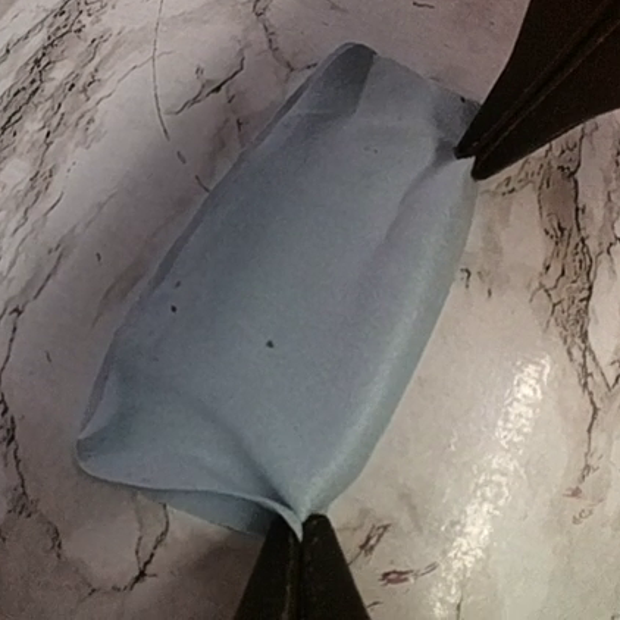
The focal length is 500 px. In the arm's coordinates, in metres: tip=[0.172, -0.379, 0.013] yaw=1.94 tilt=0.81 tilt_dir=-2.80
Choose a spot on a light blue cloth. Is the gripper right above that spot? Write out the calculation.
Light blue cloth: at (288, 312)
Going straight down, the gripper lands at: (301, 533)
Error right in the image ≈ -0.002 m
Error up in the image ≈ 0.049 m
Image right, in the arm's axes = (cos(yaw), sin(yaw)) = (cos(1.94), sin(1.94)) = (-0.361, 0.933)
Image up, in the arm's axes = (-sin(yaw), cos(yaw)) = (-0.933, -0.361)
Move = error right × image right + error up × image up = -0.002 × (-0.361, 0.933) + 0.049 × (-0.933, -0.361) = (-0.045, -0.020) m
Target = tip + move = (0.172, -0.379) + (-0.045, -0.020) = (0.127, -0.399) m
Length of the move = √((-0.045)² + (-0.020)²) = 0.049 m
Lined up (within 0.02 m)? 0.049 ≥ 0.02, so no
